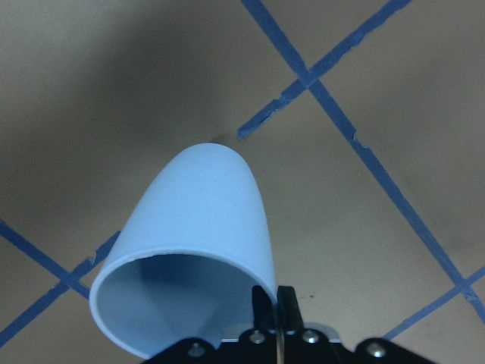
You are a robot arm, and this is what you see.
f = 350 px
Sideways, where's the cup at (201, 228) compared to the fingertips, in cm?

left by 2.9

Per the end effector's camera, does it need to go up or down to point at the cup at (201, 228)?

up

